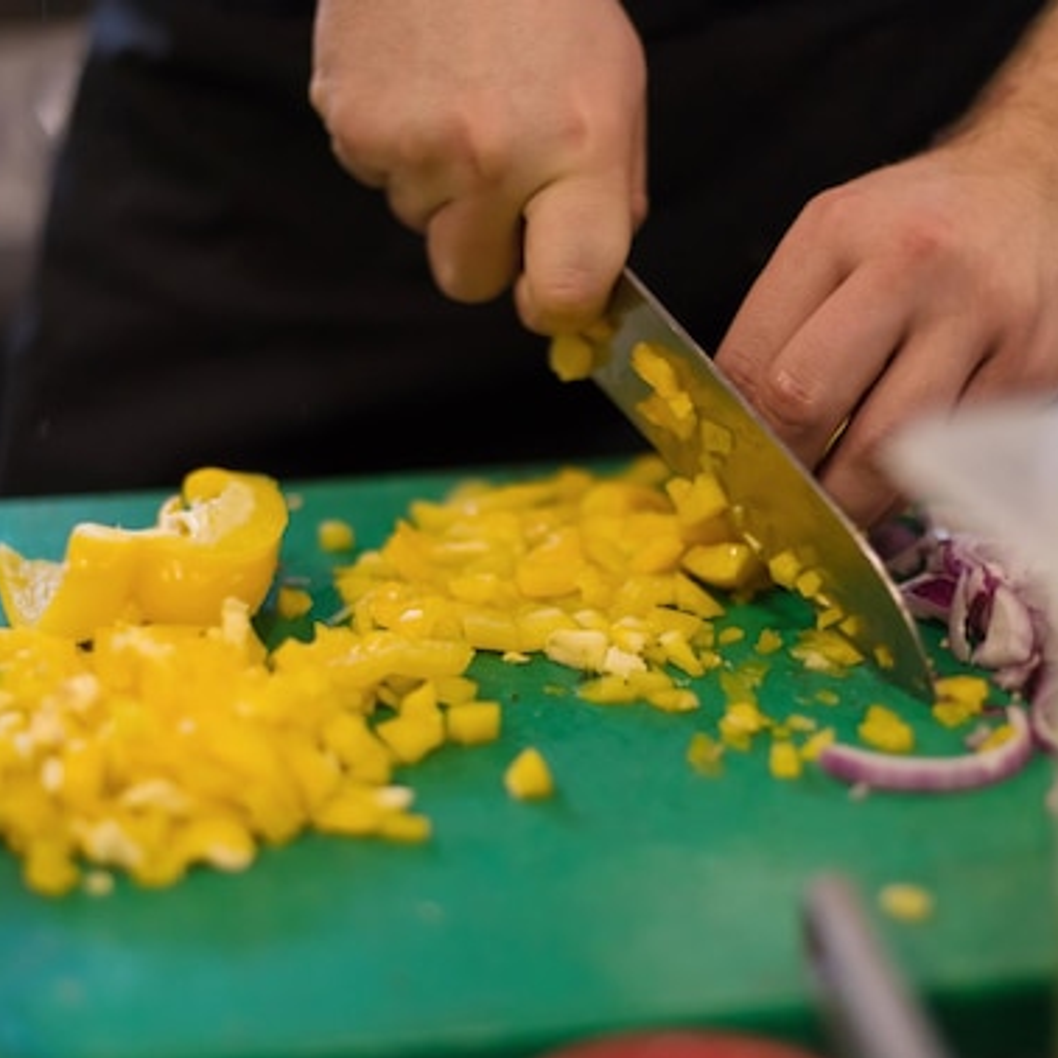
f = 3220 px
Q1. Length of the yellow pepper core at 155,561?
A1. About 93 millimeters

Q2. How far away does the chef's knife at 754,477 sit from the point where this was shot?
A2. About 1032 millimeters

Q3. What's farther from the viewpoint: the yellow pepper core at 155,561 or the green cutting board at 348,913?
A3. The yellow pepper core

